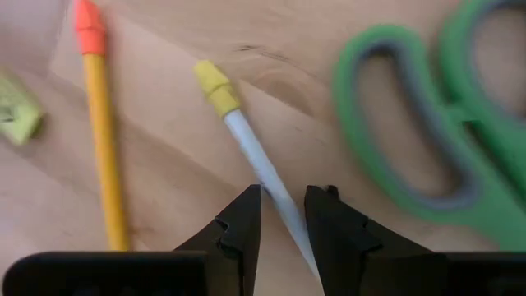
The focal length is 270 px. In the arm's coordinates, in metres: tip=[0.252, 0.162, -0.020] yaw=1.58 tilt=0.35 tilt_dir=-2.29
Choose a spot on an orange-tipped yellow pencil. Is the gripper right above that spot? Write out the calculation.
Orange-tipped yellow pencil: at (90, 30)
Where the gripper would land: (286, 195)
Gap right in the image ~ -0.086 m
Gap up in the image ~ 0.070 m
Image right, in the arm's axes = (cos(yaw), sin(yaw)) = (cos(1.58), sin(1.58)) = (-0.009, 1.000)
Image up, in the arm's axes = (-sin(yaw), cos(yaw)) = (-1.000, -0.009)
Move = gap right * image right + gap up * image up = -0.086 * (-0.009, 1.000) + 0.070 * (-1.000, -0.009) = (-0.069, -0.087) m
Goal = tip + move = (0.252, 0.162) + (-0.069, -0.087) = (0.183, 0.075) m
Distance to move = sqrt((-0.069)**2 + (-0.087)**2) = 0.111 m
Lined up (within 0.02 m)? 0.111 >= 0.02, so no
